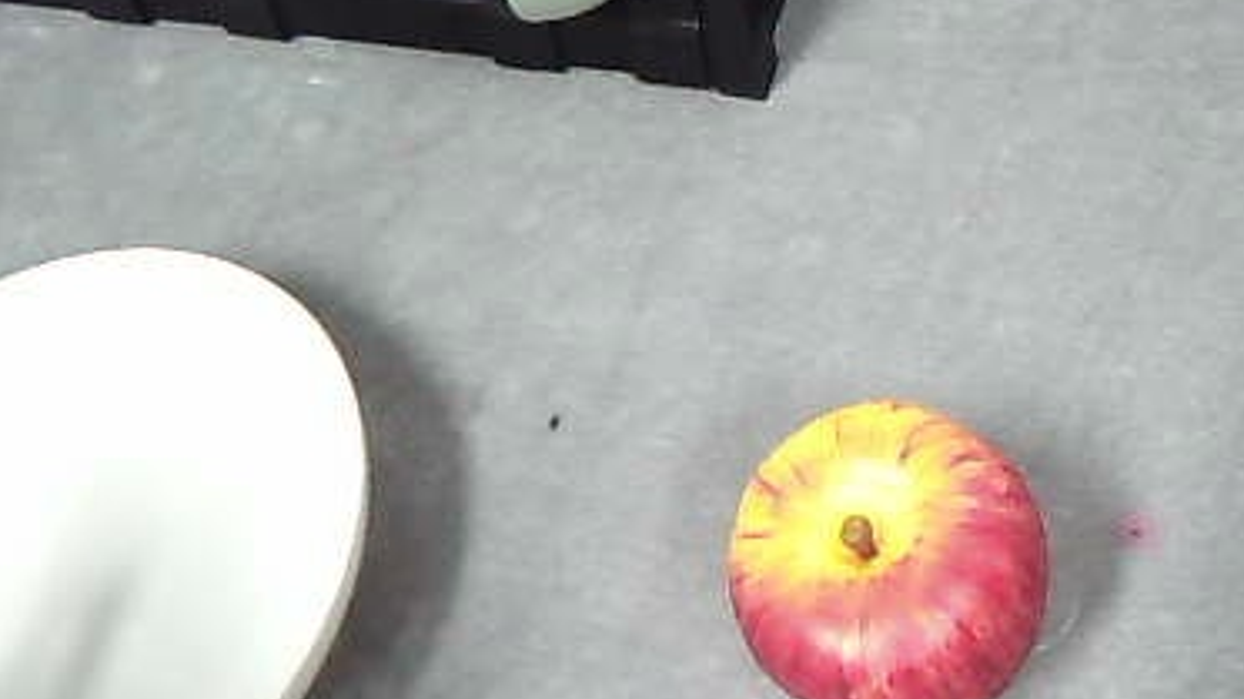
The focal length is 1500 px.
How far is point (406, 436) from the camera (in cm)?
42.8
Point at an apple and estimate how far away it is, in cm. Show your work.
Position in the image: (887, 556)
Endpoints: (744, 495), (1034, 640)
Size in the image = √((1034 - 744)² + (640 - 495)²) = 324 px
True size ≈ 7.0 cm
Depth = focal length · true size / size in the image = 1500 · 7.0 / 324 = 32.4 cm
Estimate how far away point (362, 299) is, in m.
0.450
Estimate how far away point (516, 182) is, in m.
0.455
